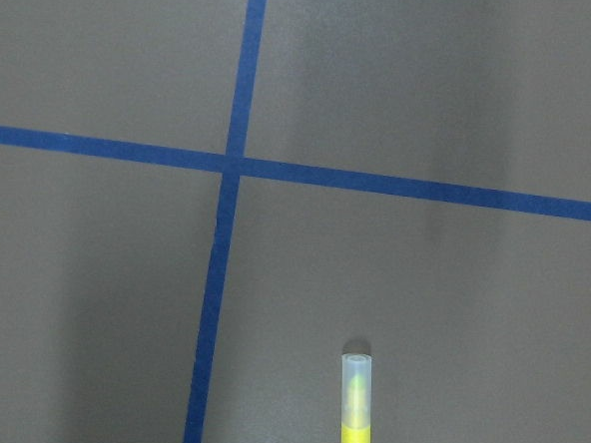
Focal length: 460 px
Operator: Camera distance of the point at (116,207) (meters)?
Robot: 0.254 meters
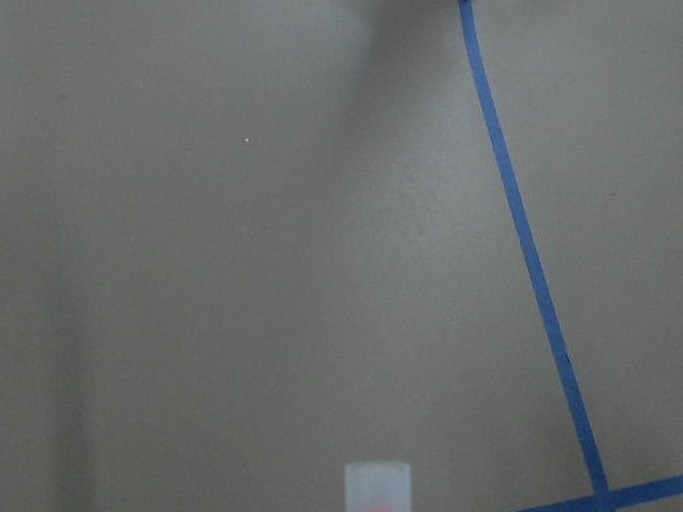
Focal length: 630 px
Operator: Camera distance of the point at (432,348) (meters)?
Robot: 0.376 meters
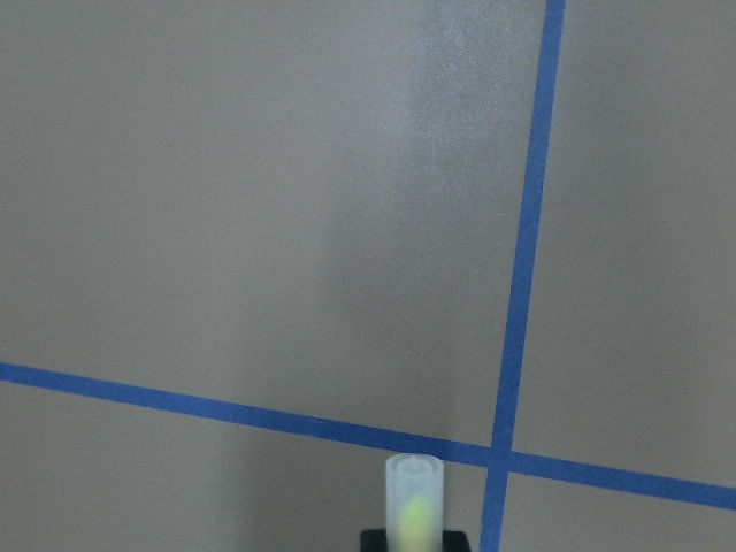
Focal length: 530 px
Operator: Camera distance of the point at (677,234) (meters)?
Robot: 0.266 meters
